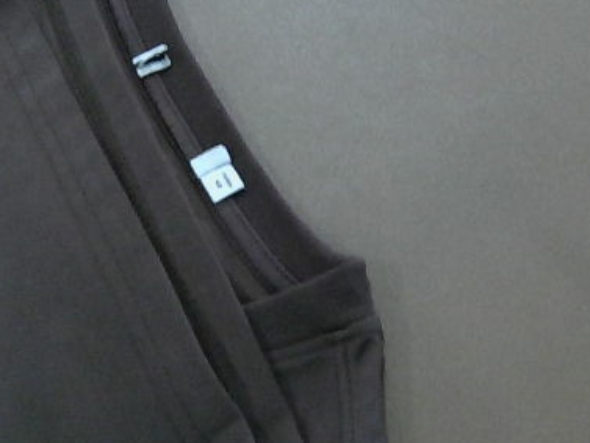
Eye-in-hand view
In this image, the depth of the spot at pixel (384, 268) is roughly 234mm.
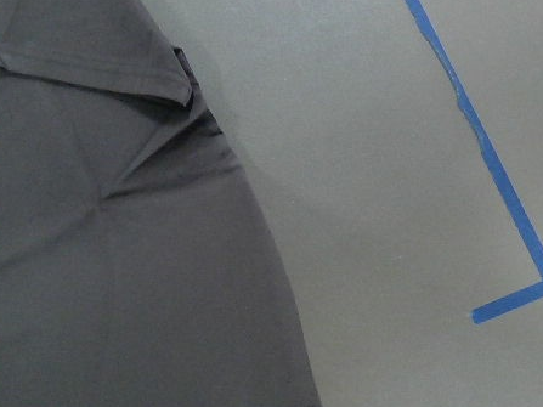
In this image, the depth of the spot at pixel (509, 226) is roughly 381mm.
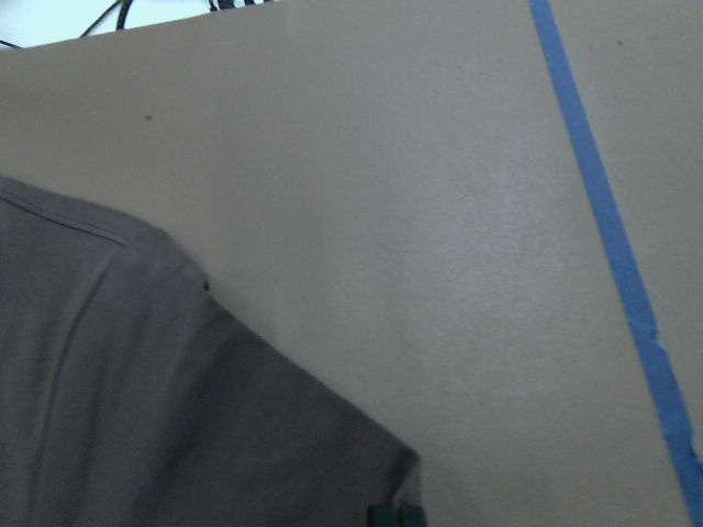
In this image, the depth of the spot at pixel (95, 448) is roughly 208mm.
